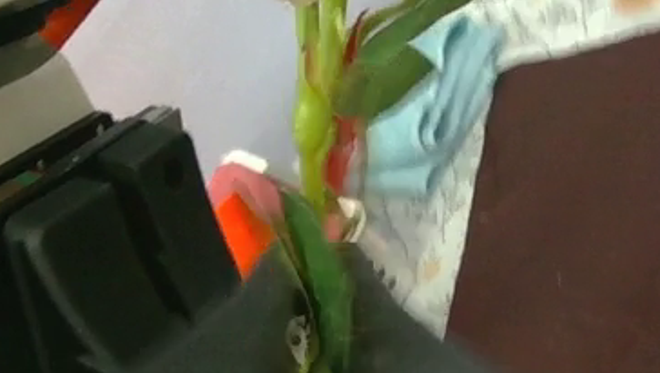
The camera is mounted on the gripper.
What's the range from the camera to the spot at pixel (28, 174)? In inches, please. 7in
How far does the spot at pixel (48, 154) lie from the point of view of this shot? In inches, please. 7in
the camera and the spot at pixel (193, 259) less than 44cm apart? yes
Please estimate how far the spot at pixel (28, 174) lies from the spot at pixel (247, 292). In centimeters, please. 8cm
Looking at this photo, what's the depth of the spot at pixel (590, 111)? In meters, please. 0.57m
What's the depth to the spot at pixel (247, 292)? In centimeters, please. 11cm
